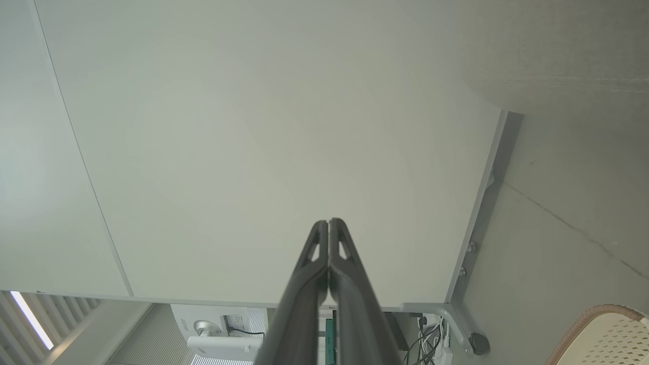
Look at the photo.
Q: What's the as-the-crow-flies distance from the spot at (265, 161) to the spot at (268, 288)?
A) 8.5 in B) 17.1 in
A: B
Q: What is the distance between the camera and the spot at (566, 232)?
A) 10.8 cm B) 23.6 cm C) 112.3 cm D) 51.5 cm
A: D
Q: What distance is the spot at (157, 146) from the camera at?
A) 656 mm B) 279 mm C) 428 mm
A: A
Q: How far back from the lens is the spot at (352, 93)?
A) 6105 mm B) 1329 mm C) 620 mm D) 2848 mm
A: C
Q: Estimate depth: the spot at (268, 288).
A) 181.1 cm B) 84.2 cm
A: B
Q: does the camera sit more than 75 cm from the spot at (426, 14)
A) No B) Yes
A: A
